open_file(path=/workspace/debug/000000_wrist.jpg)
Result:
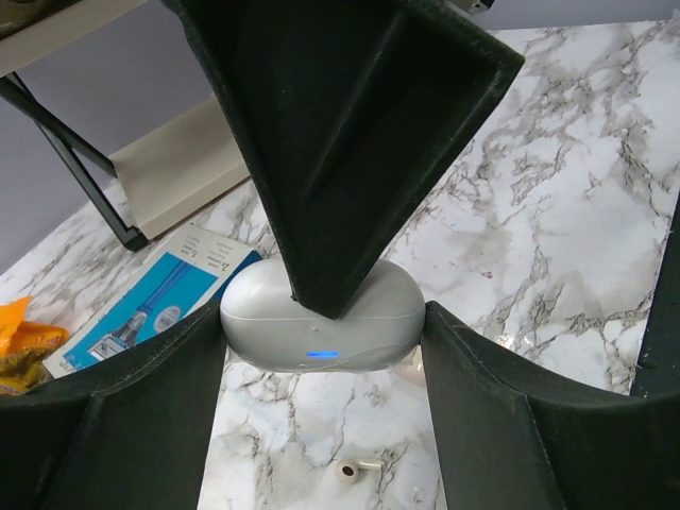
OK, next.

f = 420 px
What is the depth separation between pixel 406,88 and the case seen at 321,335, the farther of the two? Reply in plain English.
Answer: By about 3.9cm.
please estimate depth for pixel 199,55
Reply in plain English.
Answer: Depth: 8.1cm.
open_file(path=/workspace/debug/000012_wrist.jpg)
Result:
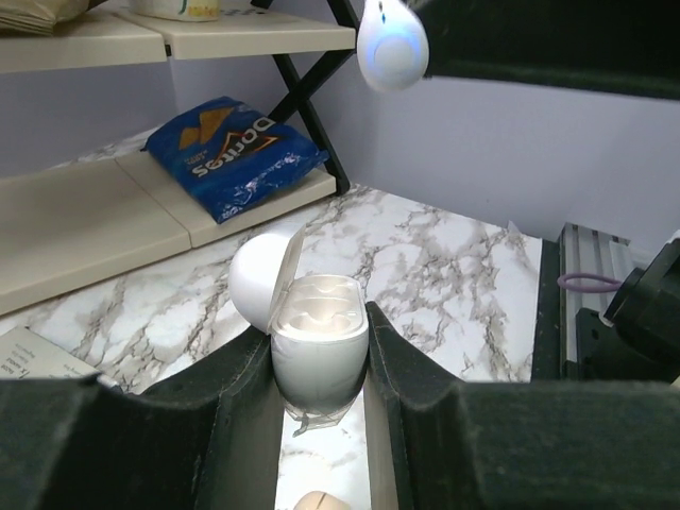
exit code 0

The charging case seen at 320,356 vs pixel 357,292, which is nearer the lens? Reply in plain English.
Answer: The charging case seen at 320,356 is closest.
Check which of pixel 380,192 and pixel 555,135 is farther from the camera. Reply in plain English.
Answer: Pixel 380,192 is further away.
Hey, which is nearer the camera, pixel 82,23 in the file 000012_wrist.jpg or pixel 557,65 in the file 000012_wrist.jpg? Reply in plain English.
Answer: Pixel 557,65 in the file 000012_wrist.jpg.
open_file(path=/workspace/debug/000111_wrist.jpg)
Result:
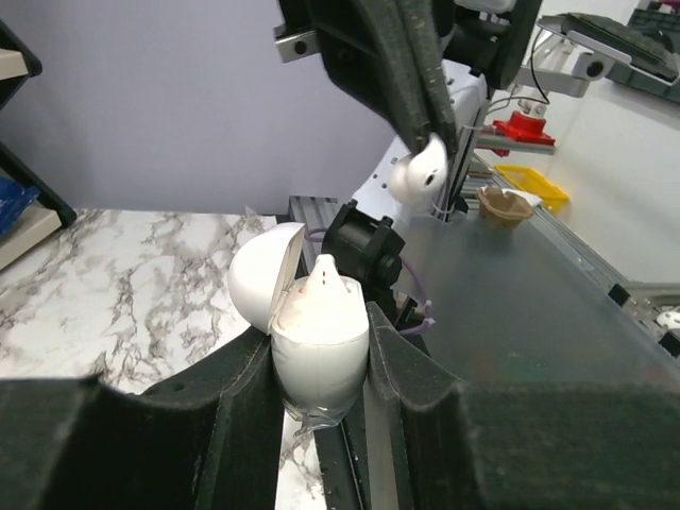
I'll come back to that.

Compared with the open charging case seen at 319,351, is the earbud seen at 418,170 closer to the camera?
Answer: no
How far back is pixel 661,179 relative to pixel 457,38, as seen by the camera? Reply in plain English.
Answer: 171.4cm farther.
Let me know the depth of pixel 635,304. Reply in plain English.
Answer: 67.3cm, roughly.
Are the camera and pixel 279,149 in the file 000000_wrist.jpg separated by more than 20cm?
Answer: no
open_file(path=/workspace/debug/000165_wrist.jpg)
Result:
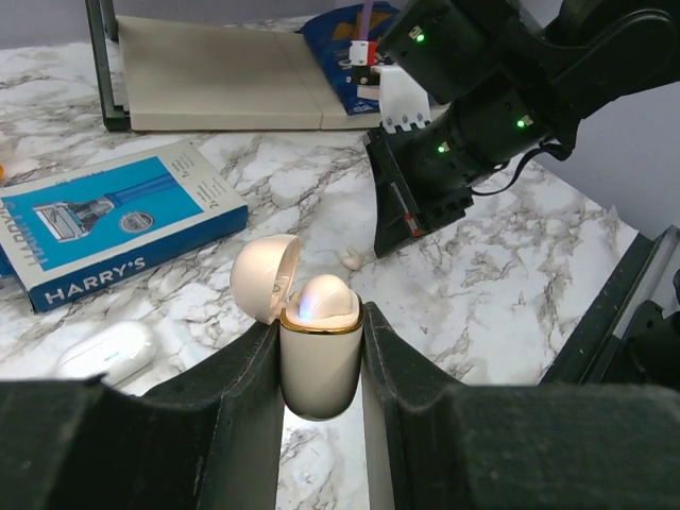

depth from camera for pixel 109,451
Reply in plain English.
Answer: 4.2cm, roughly.
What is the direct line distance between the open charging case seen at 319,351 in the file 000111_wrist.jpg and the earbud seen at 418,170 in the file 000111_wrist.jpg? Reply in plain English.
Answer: Roughly 6.6cm.
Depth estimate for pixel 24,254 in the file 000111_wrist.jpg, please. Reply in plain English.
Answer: It's 53.4cm away.
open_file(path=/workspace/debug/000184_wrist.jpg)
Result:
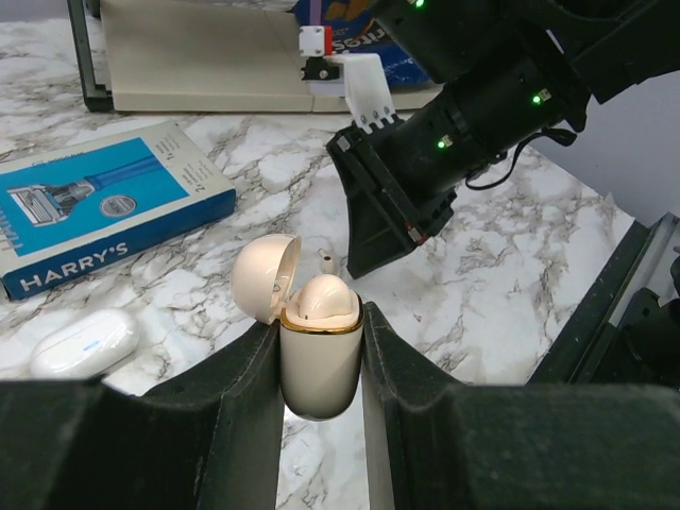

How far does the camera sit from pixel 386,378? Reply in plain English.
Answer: Around 8.1cm.
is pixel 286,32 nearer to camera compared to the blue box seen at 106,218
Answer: no
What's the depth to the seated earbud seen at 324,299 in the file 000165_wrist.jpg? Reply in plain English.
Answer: I'd estimate 11.0cm.
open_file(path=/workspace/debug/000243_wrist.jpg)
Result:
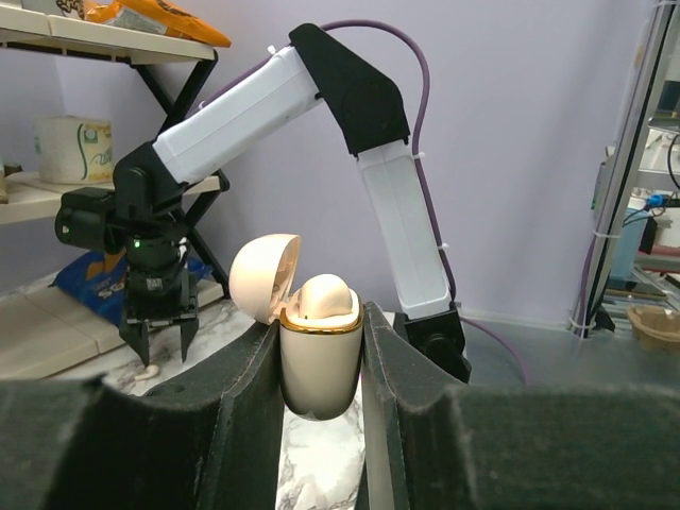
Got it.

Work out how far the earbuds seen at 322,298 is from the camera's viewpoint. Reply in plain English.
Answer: Its depth is about 11.3cm.
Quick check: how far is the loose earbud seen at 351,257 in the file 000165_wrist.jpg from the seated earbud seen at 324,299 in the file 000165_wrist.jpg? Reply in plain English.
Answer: They're about 32.0cm apart.
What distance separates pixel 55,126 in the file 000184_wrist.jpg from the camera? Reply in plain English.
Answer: That's 41.7cm.
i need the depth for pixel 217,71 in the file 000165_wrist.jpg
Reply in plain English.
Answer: That's 55.2cm.
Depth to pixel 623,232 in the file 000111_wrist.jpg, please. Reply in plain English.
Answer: 239.5cm from the camera.
